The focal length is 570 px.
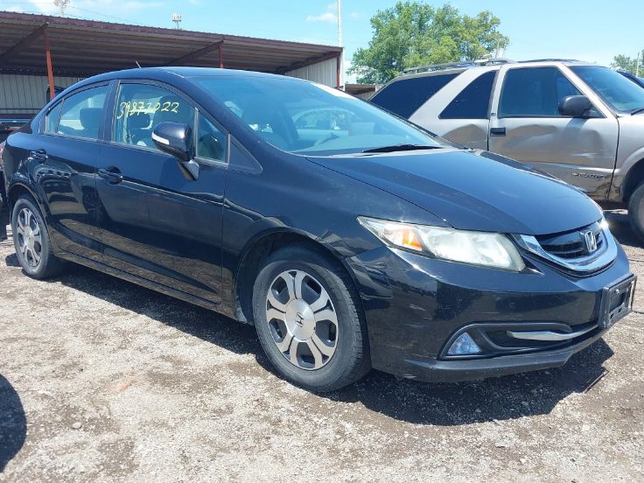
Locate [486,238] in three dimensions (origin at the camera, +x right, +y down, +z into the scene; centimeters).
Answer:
(70, -1, 248)

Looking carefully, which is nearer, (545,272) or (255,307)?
(545,272)

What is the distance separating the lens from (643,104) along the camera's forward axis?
5865 mm

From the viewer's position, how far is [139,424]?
2594 mm

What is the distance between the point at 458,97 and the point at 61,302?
4638 mm

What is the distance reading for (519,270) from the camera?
2472 millimetres

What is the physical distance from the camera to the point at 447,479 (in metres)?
2.24

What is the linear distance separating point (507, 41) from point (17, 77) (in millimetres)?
61701

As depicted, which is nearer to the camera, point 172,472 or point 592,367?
point 172,472

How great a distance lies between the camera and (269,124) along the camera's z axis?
3.28 metres

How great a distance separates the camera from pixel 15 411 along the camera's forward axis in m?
2.66

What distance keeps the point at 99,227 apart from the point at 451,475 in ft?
8.91

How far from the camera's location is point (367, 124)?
12.2 feet

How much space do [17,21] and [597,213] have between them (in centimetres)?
1514

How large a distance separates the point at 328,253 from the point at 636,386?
1.79m

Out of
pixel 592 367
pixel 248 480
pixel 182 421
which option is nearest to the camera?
pixel 248 480

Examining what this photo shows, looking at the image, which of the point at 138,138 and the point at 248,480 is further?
the point at 138,138

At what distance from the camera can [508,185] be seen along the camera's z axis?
9.63 ft

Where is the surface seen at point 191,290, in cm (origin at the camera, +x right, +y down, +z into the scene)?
(-76, 28, 332)

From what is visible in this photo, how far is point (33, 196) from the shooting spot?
4381 millimetres

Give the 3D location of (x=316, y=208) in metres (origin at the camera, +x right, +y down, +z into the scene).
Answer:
(-0.03, -0.15, 2.68)

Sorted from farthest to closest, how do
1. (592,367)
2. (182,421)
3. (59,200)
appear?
(59,200)
(592,367)
(182,421)

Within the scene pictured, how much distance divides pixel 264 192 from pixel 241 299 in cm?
62
